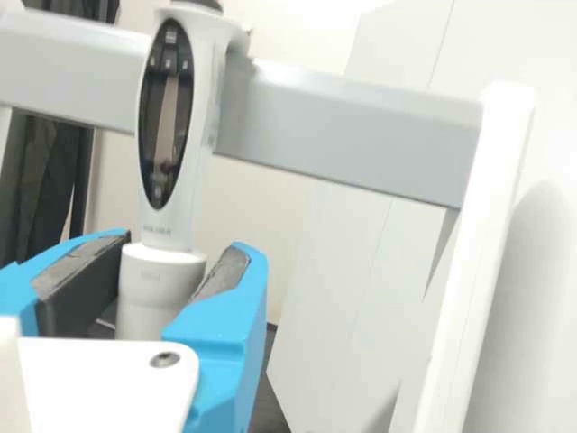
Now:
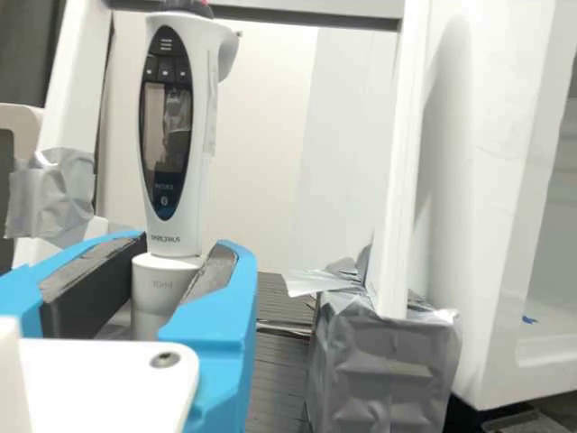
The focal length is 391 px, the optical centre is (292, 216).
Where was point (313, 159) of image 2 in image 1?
[315, 247]
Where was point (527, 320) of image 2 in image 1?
out of view
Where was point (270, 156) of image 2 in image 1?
hidden
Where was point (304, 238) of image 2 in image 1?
[293, 343]
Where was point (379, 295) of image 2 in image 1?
out of view
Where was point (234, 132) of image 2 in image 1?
hidden
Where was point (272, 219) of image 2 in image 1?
[277, 234]
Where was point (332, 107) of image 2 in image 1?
[346, 195]
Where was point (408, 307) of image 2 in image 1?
out of view
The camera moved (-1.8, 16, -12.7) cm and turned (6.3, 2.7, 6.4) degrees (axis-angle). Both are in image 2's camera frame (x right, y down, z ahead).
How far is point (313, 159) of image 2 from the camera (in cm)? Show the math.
Same point in image 1: (315, 247)
Lens distortion: small
Without the rotation = (315, 247) rotated by (-6.3, -2.7, -6.4) degrees = (303, 289)
Shift in y = 289 - 159 = 130 px
Pixels from centre = 289 - 216 = 73 px
Depth = (focal length * move down - pixels from centre * move ahead) / shift = (391 * 16 - 73 * (-12.7)) / 130 = (6256 - (-927.1)) / 130 = 7183.1 / 130 = 55.3 cm
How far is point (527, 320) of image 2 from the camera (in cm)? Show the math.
Same point in image 1: out of view, so can't triangulate
Estimated depth ≈ 42.4 cm
